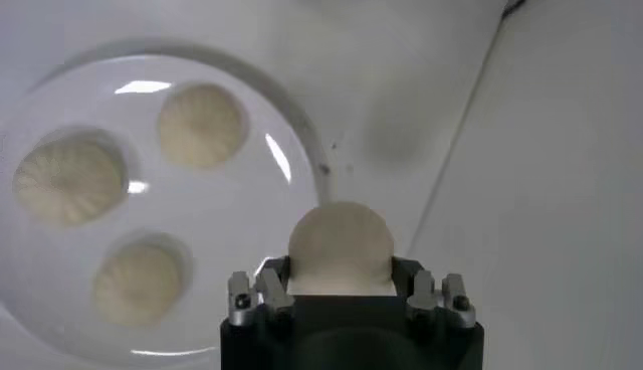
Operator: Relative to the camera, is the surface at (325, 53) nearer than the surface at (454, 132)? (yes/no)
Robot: Yes
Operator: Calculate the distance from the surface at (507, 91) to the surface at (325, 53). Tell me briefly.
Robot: Around 22.5cm.
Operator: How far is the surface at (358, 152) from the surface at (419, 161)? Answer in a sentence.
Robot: It's about 9.0cm.
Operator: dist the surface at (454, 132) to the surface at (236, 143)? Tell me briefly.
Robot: Roughly 29.3cm in a straight line.
